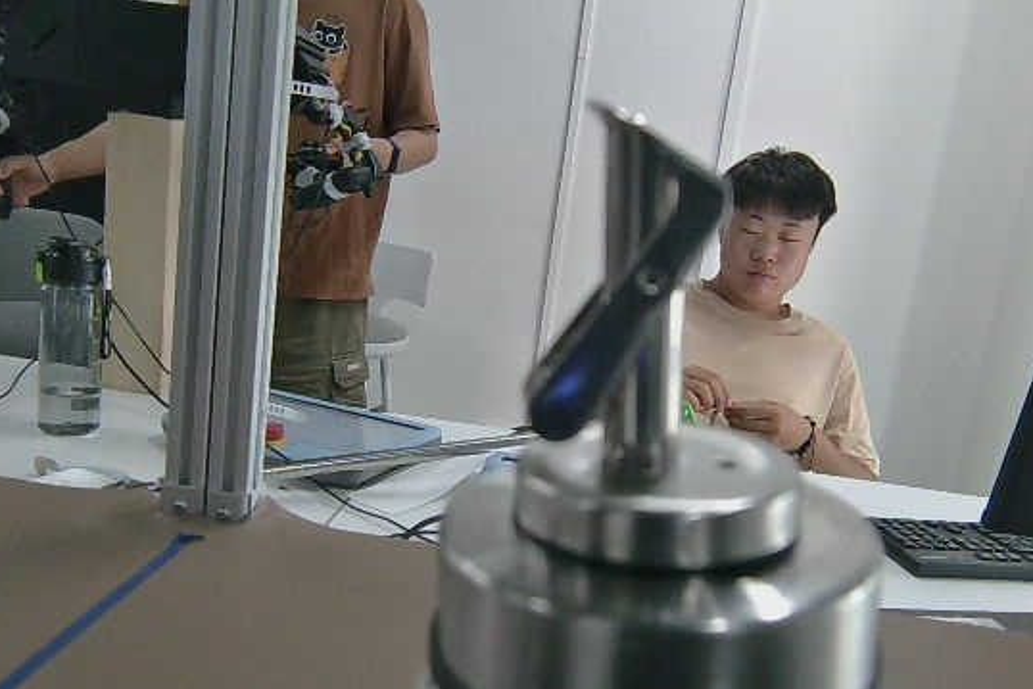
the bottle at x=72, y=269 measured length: 9 in
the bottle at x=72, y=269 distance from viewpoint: 41 in
